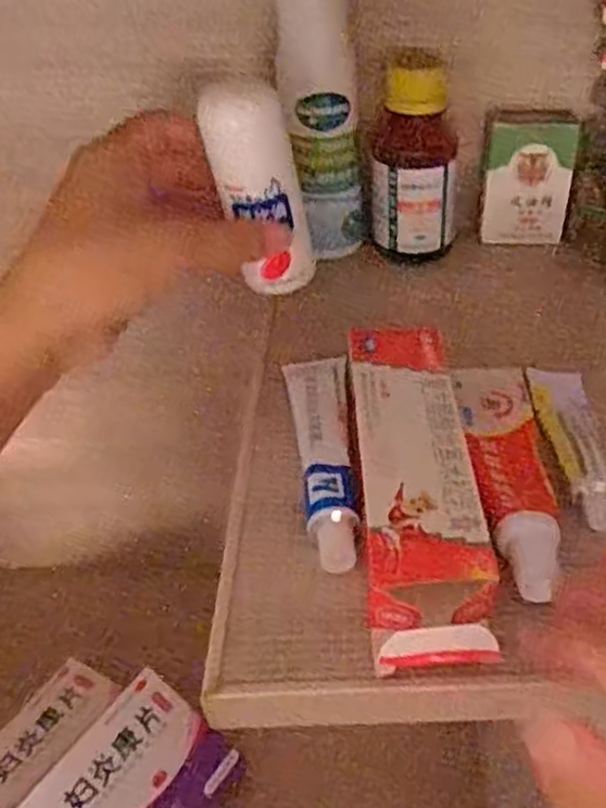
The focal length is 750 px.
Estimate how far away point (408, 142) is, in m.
0.381
